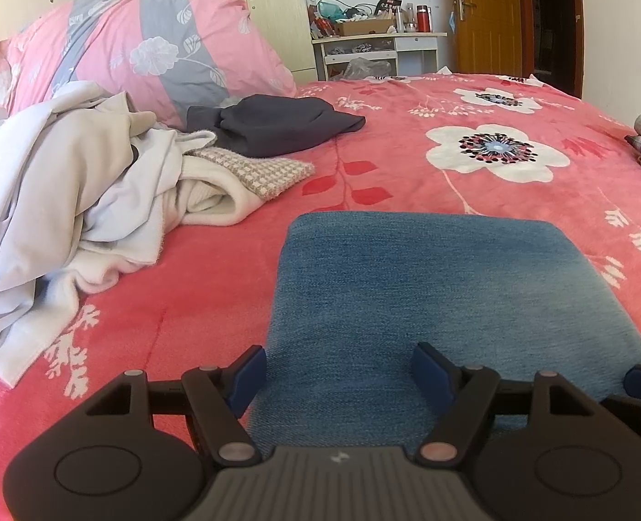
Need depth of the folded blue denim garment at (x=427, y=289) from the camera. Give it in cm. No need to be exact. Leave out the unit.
18
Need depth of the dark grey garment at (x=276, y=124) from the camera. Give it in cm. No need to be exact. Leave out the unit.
55
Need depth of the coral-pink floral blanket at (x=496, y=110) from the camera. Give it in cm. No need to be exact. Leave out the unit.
65
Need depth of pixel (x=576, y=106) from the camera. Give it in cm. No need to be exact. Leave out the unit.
71
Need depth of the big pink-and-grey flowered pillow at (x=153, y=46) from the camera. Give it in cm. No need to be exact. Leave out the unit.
61
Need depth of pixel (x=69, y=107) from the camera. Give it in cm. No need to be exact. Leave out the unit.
35
